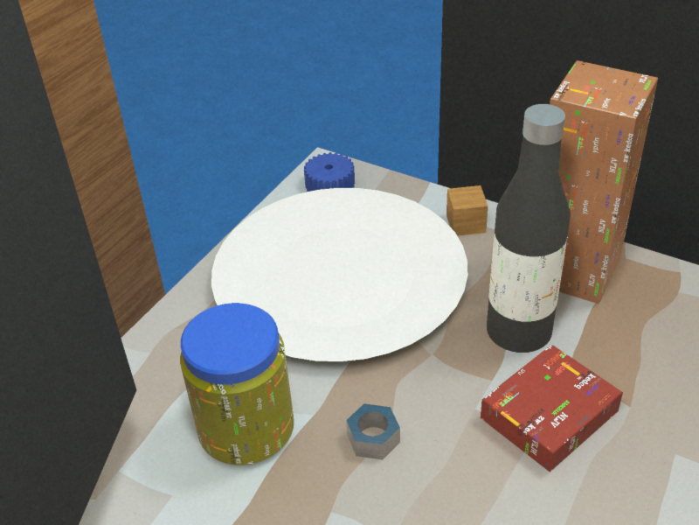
I want to know how far the box at [550, 407] is from the camera. Answer in cm. Round it.
Answer:
74
I want to know how far the nut at [373, 443] is from the camera. Answer in cm. Round it.
Answer:
72
I want to know how far the jar at [237, 382] is from the camera. Answer in cm. Round it.
Answer:
67
